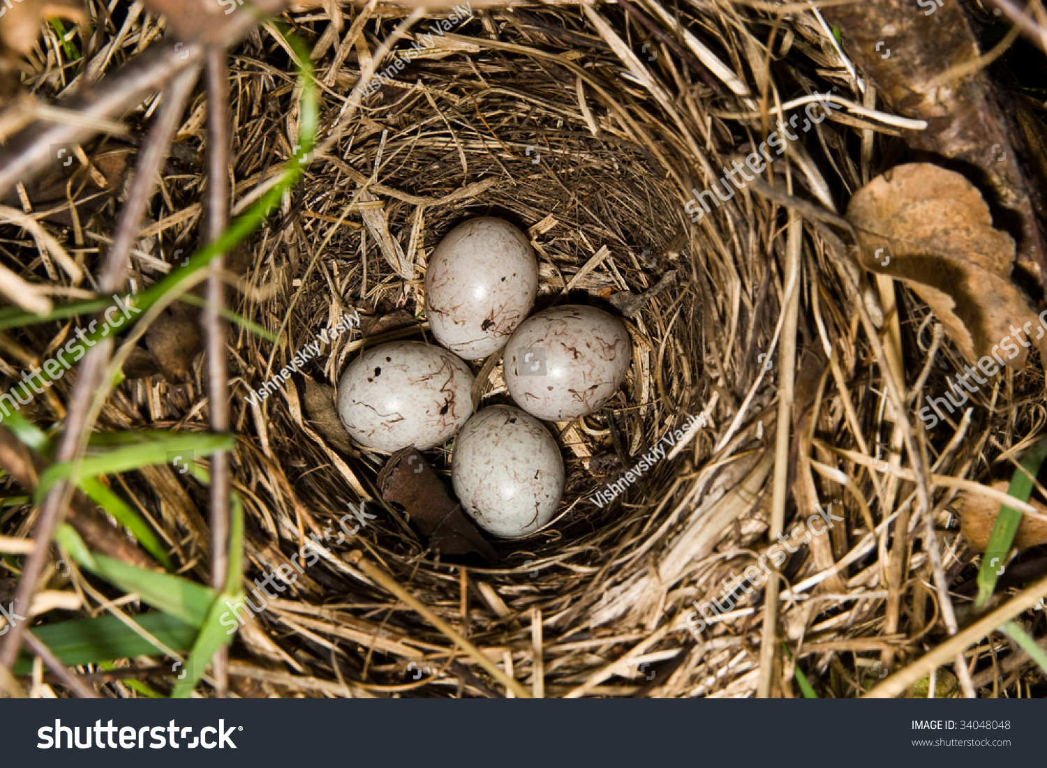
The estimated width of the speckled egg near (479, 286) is 1.7 cm.
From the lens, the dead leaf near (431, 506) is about 12.2 cm away.
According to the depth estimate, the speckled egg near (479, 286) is 11.7 cm from the camera.
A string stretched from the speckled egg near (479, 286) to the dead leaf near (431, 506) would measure 3.4 cm.
